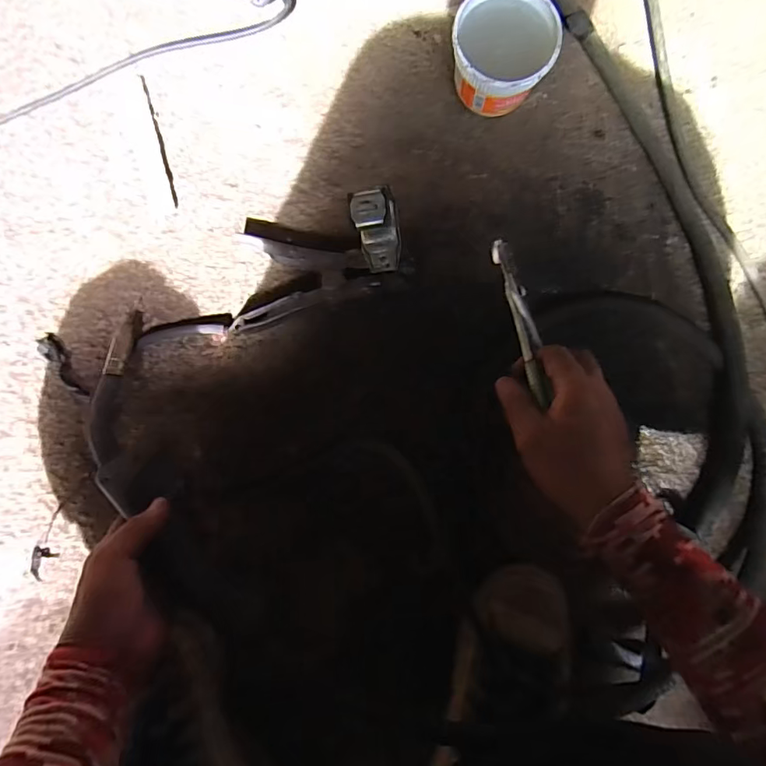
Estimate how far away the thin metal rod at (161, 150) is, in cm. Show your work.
Endpoints: (142, 74), (178, 208)
Real span ≈ 13.8 cm
Span in the image = sqrt((178 - 142)^2 + (208 - 74)^2) = 139 px
Focal length ≈ 490 px
Depth = focal length * real span / span in the image = 490 * 13.8 / 139 = 48.6 cm
